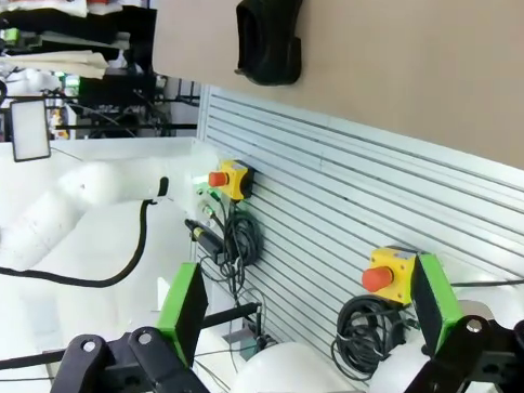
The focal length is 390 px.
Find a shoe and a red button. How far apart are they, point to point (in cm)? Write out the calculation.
Shoe: at (266, 14), depth ≈ 56.6 cm
Red button: at (378, 277), depth ≈ 58.7 cm
Difference across the image ≈ 43.6 cm
Depth difference = 58.7 - 56.6 = 2.1 cm
Total distance = √(difference across the image² + depth difference²) = √(43.6² + 2.1²) = 43.7 cm
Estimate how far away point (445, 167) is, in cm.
59.3
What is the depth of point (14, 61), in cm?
156.0
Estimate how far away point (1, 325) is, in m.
1.537
